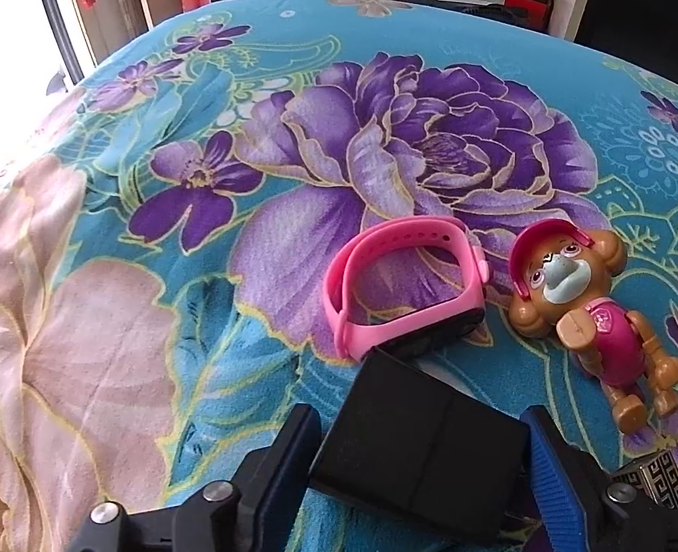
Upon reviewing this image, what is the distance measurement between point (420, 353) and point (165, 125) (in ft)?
0.653

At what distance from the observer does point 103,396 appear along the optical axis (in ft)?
0.443

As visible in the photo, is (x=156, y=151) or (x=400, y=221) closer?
(x=400, y=221)

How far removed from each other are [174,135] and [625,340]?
9.30 inches

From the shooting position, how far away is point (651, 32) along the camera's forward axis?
28.86 inches

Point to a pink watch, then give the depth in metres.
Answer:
(402, 288), 0.154 metres

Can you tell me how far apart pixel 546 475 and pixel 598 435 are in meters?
0.050

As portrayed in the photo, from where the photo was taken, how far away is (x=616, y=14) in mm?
755

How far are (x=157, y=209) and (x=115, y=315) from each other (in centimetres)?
5.5

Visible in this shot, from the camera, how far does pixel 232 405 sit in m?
0.132

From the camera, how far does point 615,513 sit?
0.057 m

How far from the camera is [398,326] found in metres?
0.124

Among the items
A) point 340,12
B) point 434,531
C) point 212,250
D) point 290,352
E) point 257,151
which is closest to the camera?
point 434,531

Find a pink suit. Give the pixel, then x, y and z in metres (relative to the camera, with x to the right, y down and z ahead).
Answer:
(620, 347), at (0.082, 0.020, 0.097)

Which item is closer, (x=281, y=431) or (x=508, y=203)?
(x=281, y=431)

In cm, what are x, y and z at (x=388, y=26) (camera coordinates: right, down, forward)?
(3.0, -20.0, 28.1)

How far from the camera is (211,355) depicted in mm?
143

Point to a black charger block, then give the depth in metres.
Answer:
(425, 444), 0.094 metres

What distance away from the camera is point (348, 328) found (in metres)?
0.129

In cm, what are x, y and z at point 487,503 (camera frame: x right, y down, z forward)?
(3.7, 5.9, 8.9)
